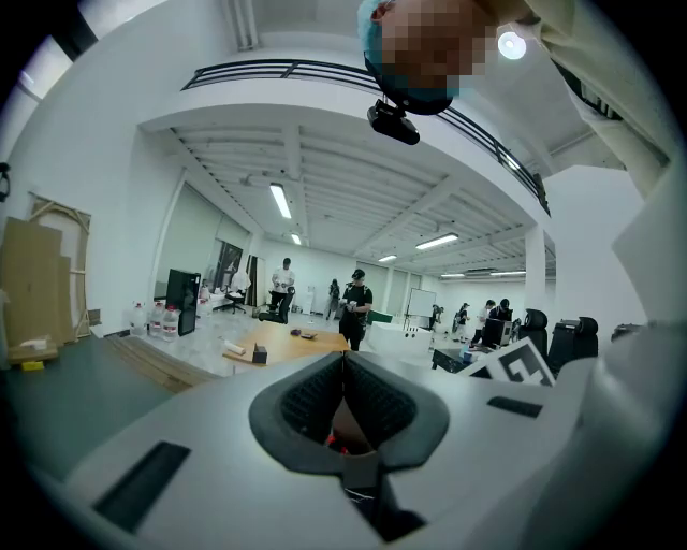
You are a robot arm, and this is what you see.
> Is the surface at column 325, row 349 more in the foreground than the surface at column 334, row 218? True or false?
True.
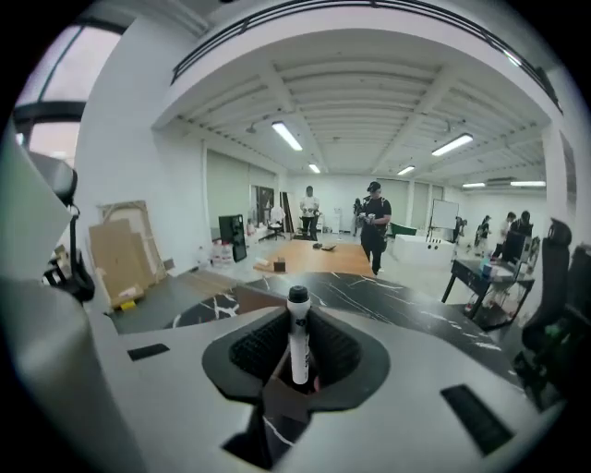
> Is the surface at column 318, row 247 more in the foreground than the surface at column 247, row 269? True or false?
True.
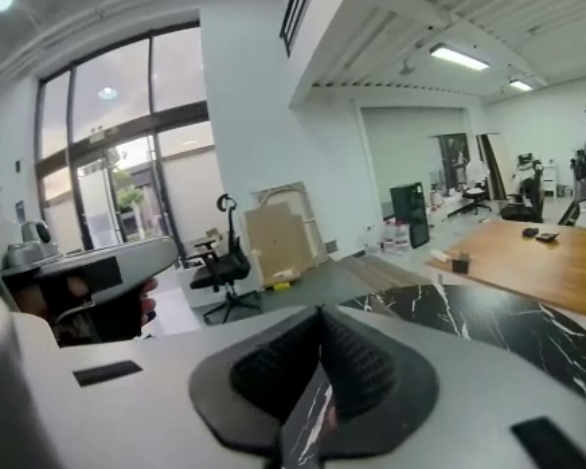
> Is the surface at column 414, row 329 more in the foreground than the surface at column 256, row 278? True or false?
True.
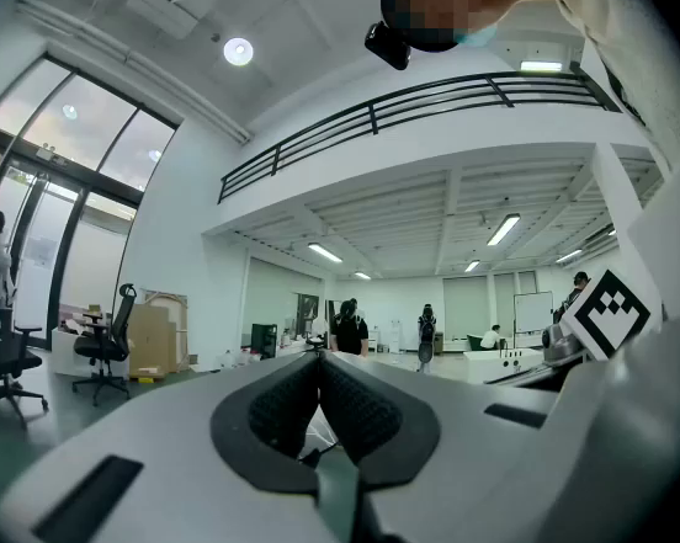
> Is the surface at column 158, row 283 more in the foreground than the surface at column 269, row 112? True or false?
True.
